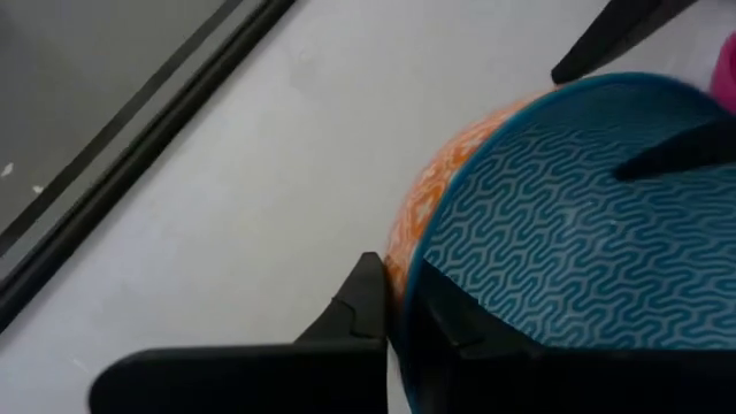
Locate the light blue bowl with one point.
(552, 231)
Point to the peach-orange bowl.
(443, 190)
